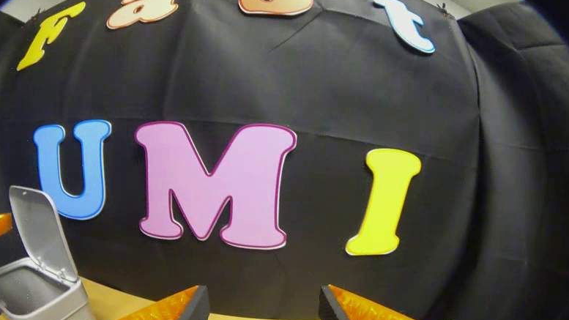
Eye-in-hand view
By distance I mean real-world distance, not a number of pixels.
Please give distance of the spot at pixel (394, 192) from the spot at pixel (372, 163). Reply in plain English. Around 11.8 centimeters.
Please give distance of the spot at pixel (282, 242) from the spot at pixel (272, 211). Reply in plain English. Around 9.8 centimeters.
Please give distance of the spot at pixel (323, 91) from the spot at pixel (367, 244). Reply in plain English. Around 48.9 centimeters.
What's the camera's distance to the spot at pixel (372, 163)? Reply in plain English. I'd estimate 58.8 centimeters.
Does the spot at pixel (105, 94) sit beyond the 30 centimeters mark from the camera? yep
